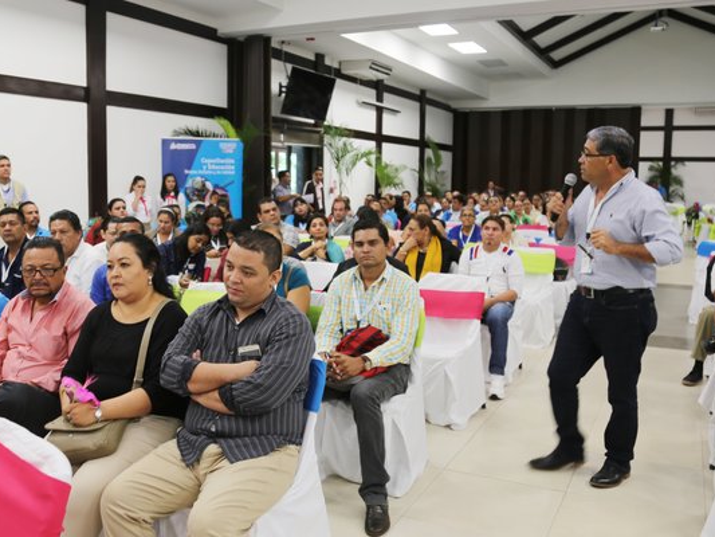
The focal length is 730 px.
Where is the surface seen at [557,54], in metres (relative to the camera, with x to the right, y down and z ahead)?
(5.12, -5.52, 19.43)

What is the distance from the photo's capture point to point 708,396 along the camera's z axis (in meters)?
4.62

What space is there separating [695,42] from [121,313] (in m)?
19.9

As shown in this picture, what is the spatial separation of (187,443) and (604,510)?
1984 millimetres

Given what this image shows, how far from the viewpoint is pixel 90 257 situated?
4898mm

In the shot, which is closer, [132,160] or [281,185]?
[132,160]

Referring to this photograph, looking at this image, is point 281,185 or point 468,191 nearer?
point 281,185

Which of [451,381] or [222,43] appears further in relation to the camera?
[222,43]

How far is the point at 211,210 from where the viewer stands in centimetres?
601

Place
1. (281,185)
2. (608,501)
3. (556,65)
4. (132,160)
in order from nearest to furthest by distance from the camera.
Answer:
(608,501)
(132,160)
(281,185)
(556,65)

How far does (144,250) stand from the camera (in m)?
2.70

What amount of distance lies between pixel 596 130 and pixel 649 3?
6.53m

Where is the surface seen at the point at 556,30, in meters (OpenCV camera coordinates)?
(4.43, -5.35, 16.92)

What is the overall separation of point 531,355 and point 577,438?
286cm

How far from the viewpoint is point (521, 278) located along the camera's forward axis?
5.57 m

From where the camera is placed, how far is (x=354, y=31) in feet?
33.6

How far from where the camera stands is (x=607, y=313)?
11.2 feet

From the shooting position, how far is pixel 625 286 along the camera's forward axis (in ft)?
11.1

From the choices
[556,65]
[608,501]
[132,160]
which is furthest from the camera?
[556,65]

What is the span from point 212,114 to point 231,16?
141 cm

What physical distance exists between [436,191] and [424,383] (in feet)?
48.5

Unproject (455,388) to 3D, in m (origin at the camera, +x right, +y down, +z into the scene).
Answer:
(0.59, 0.73, 4.50)

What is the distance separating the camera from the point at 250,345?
2.45m
